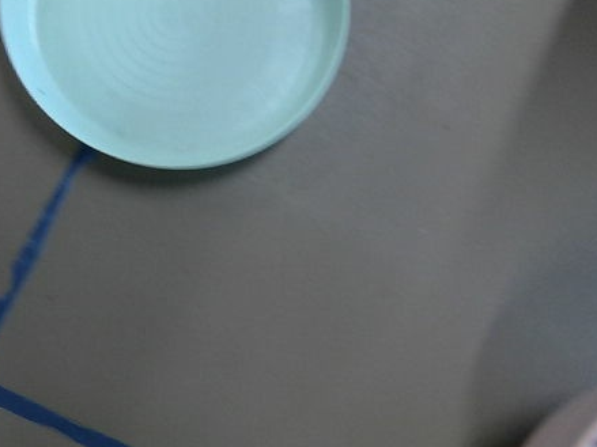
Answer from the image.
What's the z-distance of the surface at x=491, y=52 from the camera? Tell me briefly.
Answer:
38.3 cm, roughly.
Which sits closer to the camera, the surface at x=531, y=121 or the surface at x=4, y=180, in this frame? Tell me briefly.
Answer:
The surface at x=4, y=180 is closest.
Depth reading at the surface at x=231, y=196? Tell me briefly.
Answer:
Its depth is about 34.6 cm.
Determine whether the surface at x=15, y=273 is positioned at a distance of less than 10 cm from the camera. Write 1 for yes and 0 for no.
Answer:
0
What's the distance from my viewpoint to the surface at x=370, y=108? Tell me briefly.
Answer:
I'd estimate 36.6 cm.
